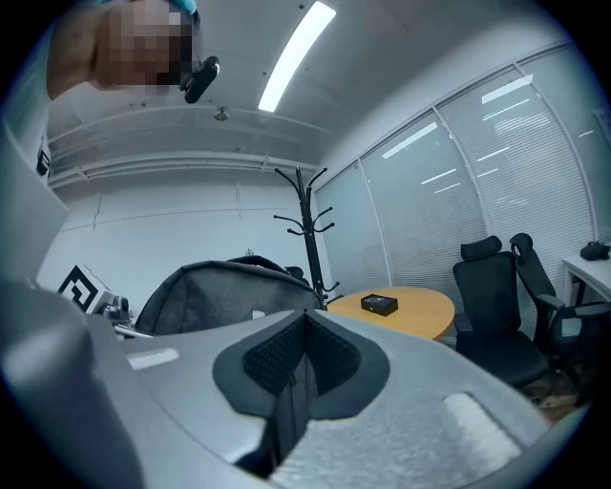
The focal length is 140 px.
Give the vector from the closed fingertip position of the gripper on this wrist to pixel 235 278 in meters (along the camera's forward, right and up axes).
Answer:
(0.122, -0.116, -0.011)

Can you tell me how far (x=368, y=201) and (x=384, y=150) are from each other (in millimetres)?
641

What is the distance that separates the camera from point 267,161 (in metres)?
1.860

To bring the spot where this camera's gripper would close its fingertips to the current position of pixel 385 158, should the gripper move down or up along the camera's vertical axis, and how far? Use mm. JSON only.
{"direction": "up", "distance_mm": 1009}

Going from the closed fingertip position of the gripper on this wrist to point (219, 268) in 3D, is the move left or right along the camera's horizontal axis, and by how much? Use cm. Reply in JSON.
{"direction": "left", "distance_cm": 14.3}

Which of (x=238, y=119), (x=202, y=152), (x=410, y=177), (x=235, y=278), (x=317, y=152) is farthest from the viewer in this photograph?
(x=317, y=152)

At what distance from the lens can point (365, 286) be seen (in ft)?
6.112

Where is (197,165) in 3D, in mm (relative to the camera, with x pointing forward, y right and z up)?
(1543, -1484, 1016)

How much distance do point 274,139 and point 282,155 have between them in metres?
0.305

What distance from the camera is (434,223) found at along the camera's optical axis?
110.1cm

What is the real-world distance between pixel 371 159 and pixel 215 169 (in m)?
2.364

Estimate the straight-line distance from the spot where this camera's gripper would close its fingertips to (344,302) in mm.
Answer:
1258

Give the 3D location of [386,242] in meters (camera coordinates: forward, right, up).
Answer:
(1.569, 0.927, -0.014)

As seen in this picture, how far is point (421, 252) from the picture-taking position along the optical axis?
1240mm

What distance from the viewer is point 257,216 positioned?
7.243 ft

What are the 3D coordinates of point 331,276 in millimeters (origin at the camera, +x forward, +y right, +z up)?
(2420, 425, -612)

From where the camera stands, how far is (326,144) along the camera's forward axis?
6.917ft

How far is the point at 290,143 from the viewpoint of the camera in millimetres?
2322

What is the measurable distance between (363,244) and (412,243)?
2.092 ft

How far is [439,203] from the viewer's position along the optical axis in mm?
1039

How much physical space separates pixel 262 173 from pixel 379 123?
199.2cm

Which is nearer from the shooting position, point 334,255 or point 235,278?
point 235,278

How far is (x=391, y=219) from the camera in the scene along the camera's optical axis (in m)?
1.477

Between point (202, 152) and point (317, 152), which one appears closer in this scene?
point (202, 152)

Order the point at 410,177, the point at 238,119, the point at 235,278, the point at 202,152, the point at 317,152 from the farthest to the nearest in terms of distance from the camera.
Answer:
1. the point at 317,152
2. the point at 238,119
3. the point at 202,152
4. the point at 410,177
5. the point at 235,278

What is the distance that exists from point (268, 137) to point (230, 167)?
865 millimetres
